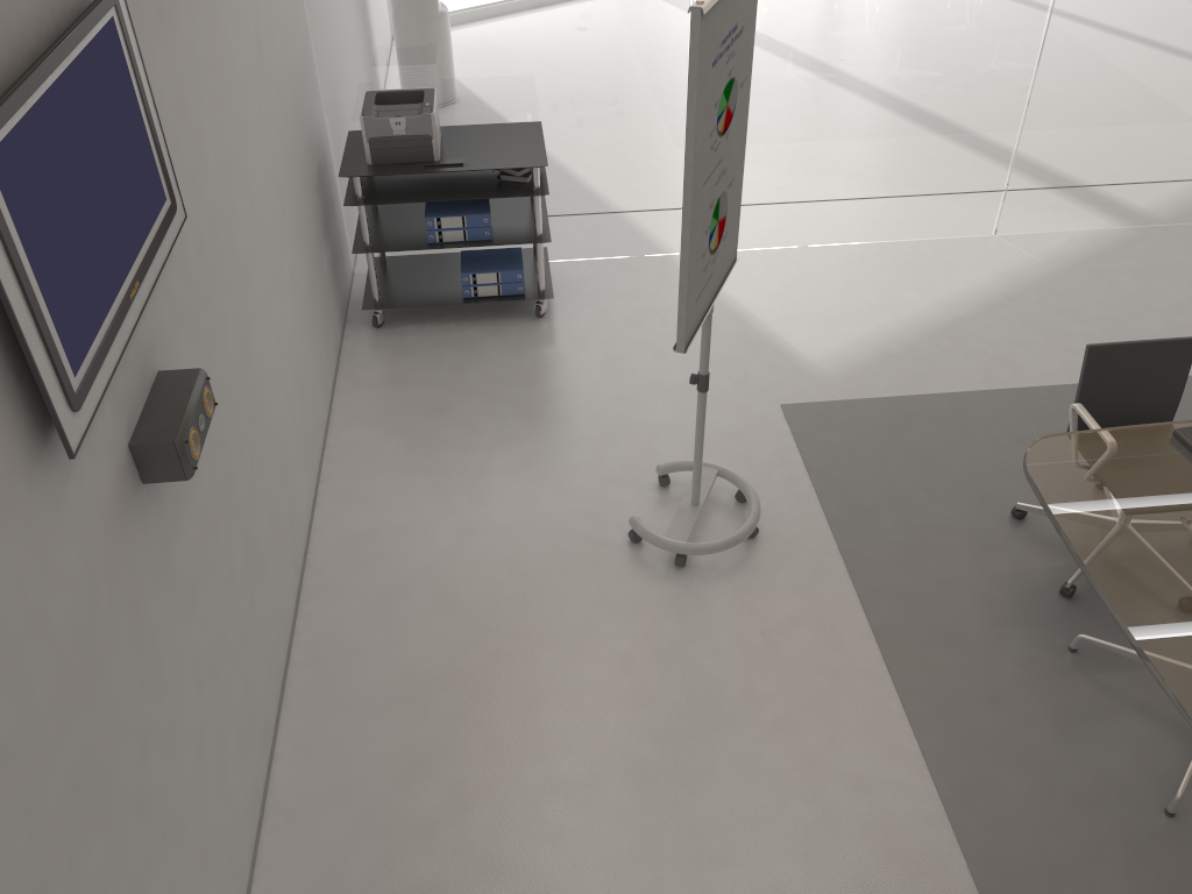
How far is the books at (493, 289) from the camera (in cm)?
543.2
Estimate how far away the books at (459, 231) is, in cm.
523.4
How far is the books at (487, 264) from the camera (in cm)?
538.8
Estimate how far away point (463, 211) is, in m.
5.152
